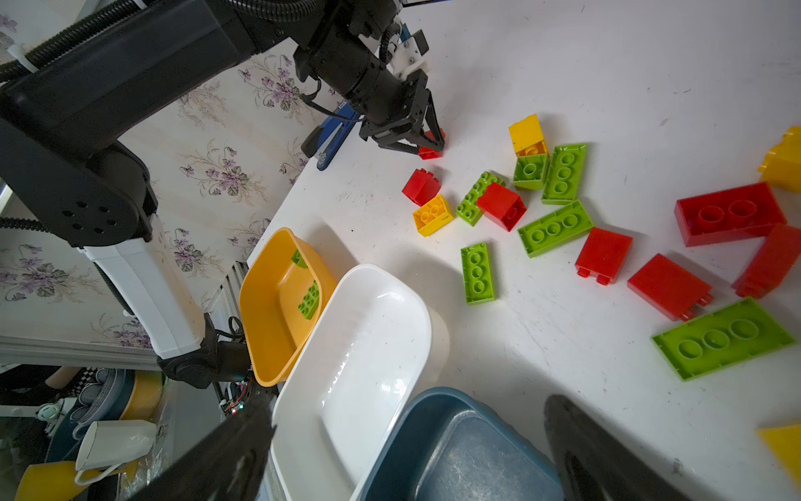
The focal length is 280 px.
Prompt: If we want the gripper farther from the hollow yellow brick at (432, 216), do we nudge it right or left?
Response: left

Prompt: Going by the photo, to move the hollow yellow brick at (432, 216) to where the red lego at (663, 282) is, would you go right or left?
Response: right

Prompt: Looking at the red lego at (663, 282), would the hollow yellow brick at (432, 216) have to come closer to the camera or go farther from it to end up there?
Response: closer

